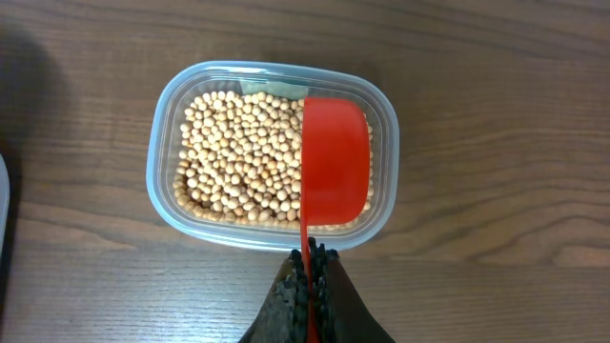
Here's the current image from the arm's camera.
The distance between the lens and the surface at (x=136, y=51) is 27.3 cm.
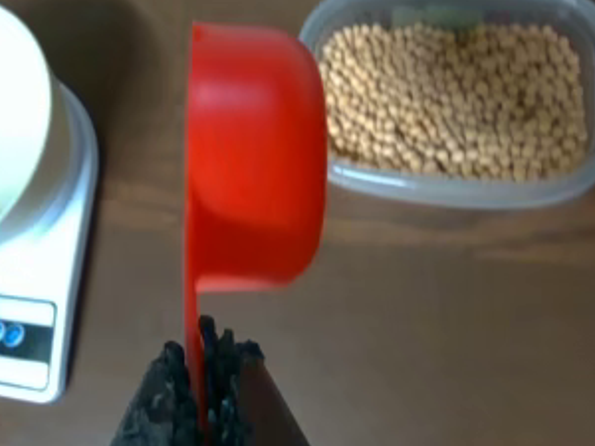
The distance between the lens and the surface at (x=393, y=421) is 38.0 cm.
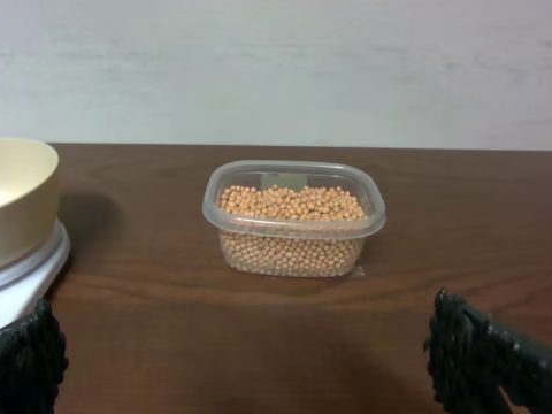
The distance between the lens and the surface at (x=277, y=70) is 56.9 cm.
